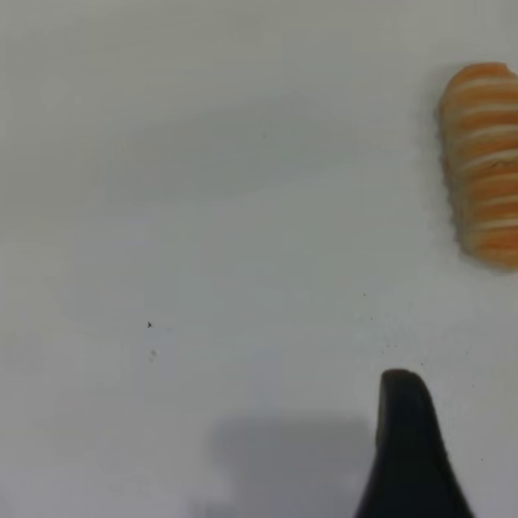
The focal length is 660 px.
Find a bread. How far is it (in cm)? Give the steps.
Pixel: (499, 180)
Edge pixels: (479, 63), (513, 268)
Size in pixels = √((513 − 479)² + (268 − 63)²) = 208 px
Actual size ≈ 13.7 cm
Distance from the camera = focal length × actual size ÷ size in pixels = 660 × 13.7 ÷ 208 = 43.5 cm
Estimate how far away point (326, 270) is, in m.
0.452
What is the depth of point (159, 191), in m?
0.464
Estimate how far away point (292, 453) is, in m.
0.420
